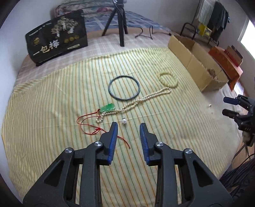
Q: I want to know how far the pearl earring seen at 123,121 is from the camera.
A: Approximately 17.5 centimeters
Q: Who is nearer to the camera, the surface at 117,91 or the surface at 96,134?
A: The surface at 96,134
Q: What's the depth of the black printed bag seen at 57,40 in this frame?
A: Approximately 22.4 centimeters
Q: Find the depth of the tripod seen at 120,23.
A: Approximately 27.6 centimeters
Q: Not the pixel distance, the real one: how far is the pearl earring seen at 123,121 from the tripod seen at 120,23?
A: Approximately 33.6 centimeters
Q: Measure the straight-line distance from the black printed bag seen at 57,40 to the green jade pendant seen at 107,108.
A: Approximately 30.5 centimeters
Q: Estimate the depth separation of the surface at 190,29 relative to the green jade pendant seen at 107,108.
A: Approximately 112.1 centimeters
